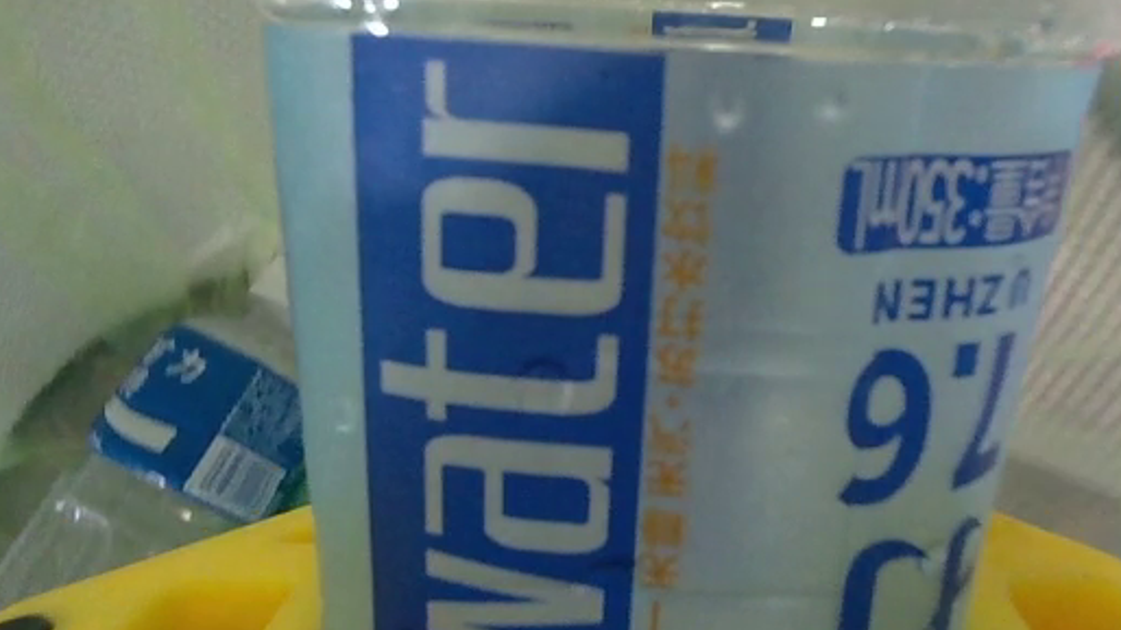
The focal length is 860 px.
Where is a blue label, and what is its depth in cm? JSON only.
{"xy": [507, 160], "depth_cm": 5.2}
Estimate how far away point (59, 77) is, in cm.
14.4
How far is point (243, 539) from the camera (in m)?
0.078
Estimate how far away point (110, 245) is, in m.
0.222
